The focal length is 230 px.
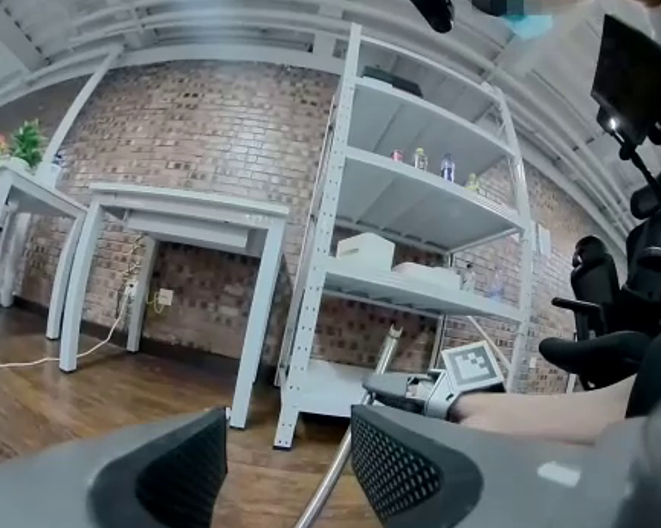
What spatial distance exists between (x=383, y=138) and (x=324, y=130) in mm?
518

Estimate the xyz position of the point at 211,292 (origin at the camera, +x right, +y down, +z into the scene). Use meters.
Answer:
(-0.665, 0.147, 1.180)

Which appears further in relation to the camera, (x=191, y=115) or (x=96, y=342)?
(x=191, y=115)

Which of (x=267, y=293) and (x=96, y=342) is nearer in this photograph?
(x=267, y=293)

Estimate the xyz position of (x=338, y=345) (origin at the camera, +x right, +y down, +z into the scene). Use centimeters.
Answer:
(5.2, 46.8, 128.0)

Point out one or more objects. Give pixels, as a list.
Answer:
- handle (310,513)

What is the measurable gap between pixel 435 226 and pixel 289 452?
1.248 metres

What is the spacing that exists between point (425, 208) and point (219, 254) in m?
1.106

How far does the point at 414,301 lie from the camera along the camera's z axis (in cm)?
106.0

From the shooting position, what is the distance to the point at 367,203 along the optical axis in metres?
1.160

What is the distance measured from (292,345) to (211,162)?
1.249 m

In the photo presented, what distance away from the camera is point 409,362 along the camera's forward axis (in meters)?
1.370

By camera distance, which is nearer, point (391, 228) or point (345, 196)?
point (345, 196)

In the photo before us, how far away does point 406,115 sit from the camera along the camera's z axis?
1029 millimetres

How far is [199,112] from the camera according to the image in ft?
4.538

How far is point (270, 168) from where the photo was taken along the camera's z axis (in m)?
1.410

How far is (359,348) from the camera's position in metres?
1.307

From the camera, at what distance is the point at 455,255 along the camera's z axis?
159.3cm
